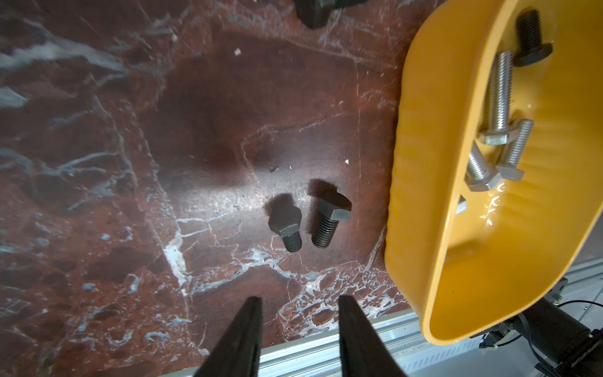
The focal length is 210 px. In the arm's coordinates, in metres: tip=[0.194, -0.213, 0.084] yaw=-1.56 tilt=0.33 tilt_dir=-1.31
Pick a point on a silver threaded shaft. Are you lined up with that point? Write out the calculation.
Silver threaded shaft: at (503, 60)
Spot straight below the gripper: (274, 234)
Offset right in the picture ≈ 0.174 m
Offset up in the picture ≈ 0.103 m
Picture right, in the arm's axes = (cos(yaw), sin(yaw)) = (cos(-1.56), sin(-1.56)) = (0.011, -1.000)
Picture up, in the arm's axes = (-sin(yaw), cos(yaw)) = (1.000, 0.011)
Move = offset right × picture right + offset up × picture up = 0.174 × (0.011, -1.000) + 0.103 × (1.000, 0.011) = (0.105, -0.173) m
New position = tip + move = (0.194, -0.213) + (0.105, -0.173) = (0.299, -0.386) m
Length of the move = √(0.105² + (-0.173)²) = 0.202 m
Lined up (within 0.02 m)? 0.202 ≥ 0.02, so no
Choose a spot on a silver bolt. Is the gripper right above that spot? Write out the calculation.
Silver bolt: at (512, 152)
Spot straight below the gripper: (274, 234)
Offset right in the picture ≈ 0.215 m
Offset up in the picture ≈ 0.038 m
Picture right, in the arm's axes = (cos(yaw), sin(yaw)) = (cos(-1.56), sin(-1.56)) = (0.011, -1.000)
Picture up, in the arm's axes = (-sin(yaw), cos(yaw)) = (1.000, 0.011)
Move = offset right × picture right + offset up × picture up = 0.215 × (0.011, -1.000) + 0.038 × (1.000, 0.011) = (0.040, -0.215) m
New position = tip + move = (0.194, -0.213) + (0.040, -0.215) = (0.234, -0.428) m
Length of the move = √(0.040² + (-0.215)²) = 0.219 m
Lined up (within 0.02 m)? 0.219 ≥ 0.02, so no
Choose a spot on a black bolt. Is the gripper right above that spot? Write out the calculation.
Black bolt: at (535, 51)
Spot straight below the gripper: (274, 234)
Offset right in the picture ≈ 0.199 m
Offset up in the picture ≈ 0.110 m
Picture right, in the arm's axes = (cos(yaw), sin(yaw)) = (cos(-1.56), sin(-1.56)) = (0.011, -1.000)
Picture up, in the arm's axes = (-sin(yaw), cos(yaw)) = (1.000, 0.011)
Move = offset right × picture right + offset up × picture up = 0.199 × (0.011, -1.000) + 0.110 × (1.000, 0.011) = (0.112, -0.198) m
New position = tip + move = (0.194, -0.213) + (0.112, -0.198) = (0.306, -0.411) m
Length of the move = √(0.112² + (-0.198)²) = 0.227 m
Lined up (within 0.02 m)? 0.227 ≥ 0.02, so no
